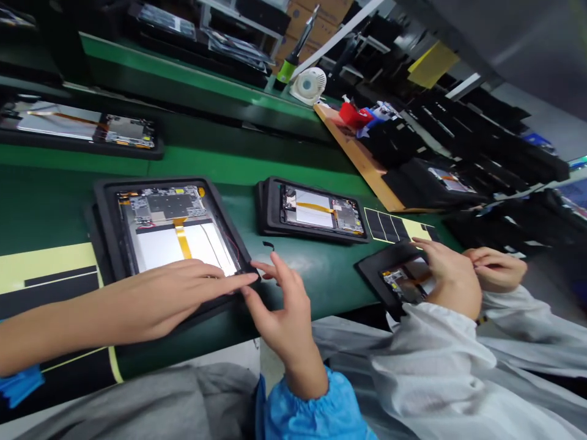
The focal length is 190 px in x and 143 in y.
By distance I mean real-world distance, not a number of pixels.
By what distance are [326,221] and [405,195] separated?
322 mm

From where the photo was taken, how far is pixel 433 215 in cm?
81.7

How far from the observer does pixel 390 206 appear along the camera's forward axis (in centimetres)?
63.4

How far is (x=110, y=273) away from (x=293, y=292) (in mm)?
208

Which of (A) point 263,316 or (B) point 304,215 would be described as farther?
(B) point 304,215

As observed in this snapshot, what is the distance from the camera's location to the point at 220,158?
1.321 ft

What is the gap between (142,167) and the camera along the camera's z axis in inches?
11.96

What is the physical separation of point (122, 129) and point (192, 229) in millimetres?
303

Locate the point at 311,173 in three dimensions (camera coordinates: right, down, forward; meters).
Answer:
(0.050, -0.178, 0.563)

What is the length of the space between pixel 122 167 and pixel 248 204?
0.233 m

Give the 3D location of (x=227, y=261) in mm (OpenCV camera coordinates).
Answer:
(-93, 78, 258)

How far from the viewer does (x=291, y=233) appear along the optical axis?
1.176ft

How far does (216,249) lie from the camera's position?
0.846ft

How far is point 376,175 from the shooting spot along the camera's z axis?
2.163 ft

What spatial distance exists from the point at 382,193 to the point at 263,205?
17.82 inches

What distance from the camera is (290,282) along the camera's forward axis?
0.219m

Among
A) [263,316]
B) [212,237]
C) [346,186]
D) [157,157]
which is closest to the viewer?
[263,316]

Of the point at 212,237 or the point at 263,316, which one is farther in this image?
the point at 212,237

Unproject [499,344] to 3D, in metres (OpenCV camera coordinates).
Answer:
(0.444, 0.361, 0.495)

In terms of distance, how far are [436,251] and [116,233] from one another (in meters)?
0.567

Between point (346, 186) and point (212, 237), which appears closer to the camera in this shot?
point (212, 237)

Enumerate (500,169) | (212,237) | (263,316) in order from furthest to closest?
(500,169)
(212,237)
(263,316)

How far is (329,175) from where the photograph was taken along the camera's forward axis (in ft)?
1.992
